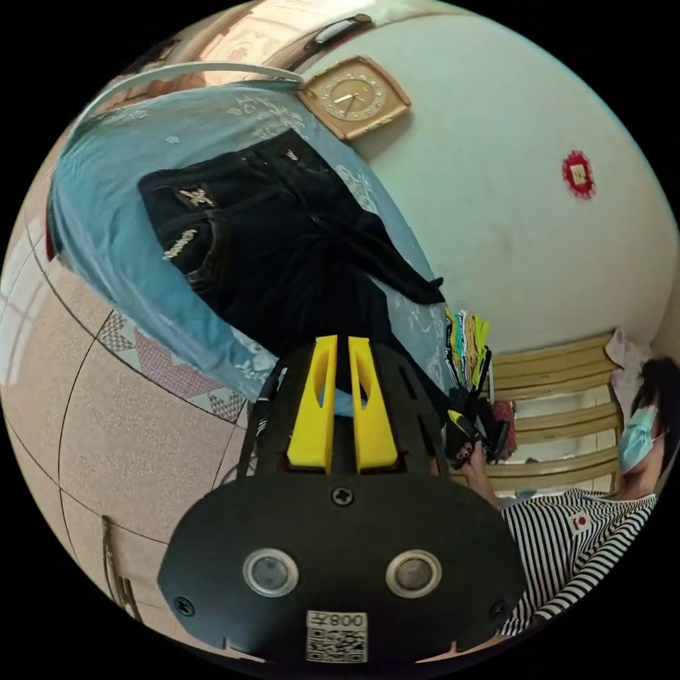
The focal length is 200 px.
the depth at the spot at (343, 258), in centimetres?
Approximately 55.8 cm.
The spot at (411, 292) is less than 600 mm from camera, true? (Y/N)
N.
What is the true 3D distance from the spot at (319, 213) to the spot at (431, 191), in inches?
35.8 in or so.
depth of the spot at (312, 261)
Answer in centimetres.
Close to 46.1 cm.
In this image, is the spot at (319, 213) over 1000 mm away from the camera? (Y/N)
N.
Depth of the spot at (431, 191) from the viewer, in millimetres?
I'd estimate 905 mm.
